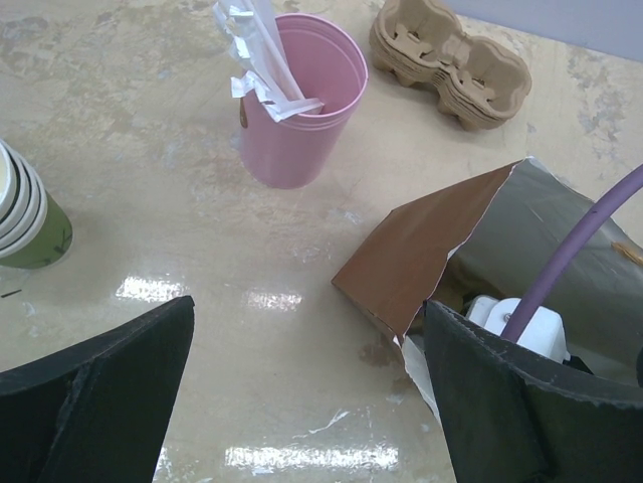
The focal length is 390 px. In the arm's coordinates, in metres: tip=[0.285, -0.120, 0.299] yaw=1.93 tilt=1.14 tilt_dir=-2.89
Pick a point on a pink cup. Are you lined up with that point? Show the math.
Pink cup: at (284, 153)
Going straight down, the gripper lands at: (256, 342)
Error right in the image ≈ 0.013 m
Error up in the image ≈ 0.175 m
Image right, in the arm's axes = (cos(yaw), sin(yaw)) = (cos(1.93), sin(1.93)) = (-0.352, 0.936)
Image up, in the arm's axes = (-sin(yaw), cos(yaw)) = (-0.936, -0.352)
Move = error right × image right + error up × image up = 0.013 × (-0.352, 0.936) + 0.175 × (-0.936, -0.352) = (-0.168, -0.049) m
New position = tip + move = (0.285, -0.120) + (-0.168, -0.049) = (0.117, -0.169) m
Length of the move = √((-0.168)² + (-0.049)²) = 0.175 m
Lined up (within 0.02 m)? 0.175 ≥ 0.02, so no
